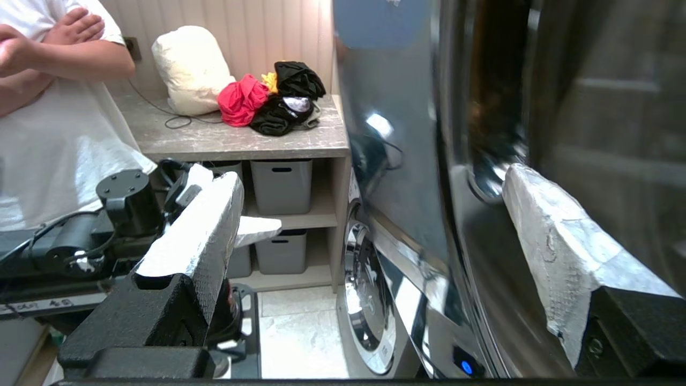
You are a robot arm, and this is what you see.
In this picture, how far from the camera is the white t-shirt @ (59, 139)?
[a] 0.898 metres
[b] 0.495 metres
[a] 0.898 metres
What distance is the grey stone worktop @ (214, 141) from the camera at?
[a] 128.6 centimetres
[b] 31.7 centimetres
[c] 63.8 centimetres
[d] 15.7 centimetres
[a] 128.6 centimetres
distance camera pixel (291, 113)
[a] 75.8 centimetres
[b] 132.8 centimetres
[b] 132.8 centimetres
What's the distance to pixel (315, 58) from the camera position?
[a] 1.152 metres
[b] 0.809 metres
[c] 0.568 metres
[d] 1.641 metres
[d] 1.641 metres
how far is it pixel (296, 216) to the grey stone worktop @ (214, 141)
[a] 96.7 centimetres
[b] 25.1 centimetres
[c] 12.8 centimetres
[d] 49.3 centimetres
[d] 49.3 centimetres
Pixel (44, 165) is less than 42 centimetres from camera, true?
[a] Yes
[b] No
[b] No
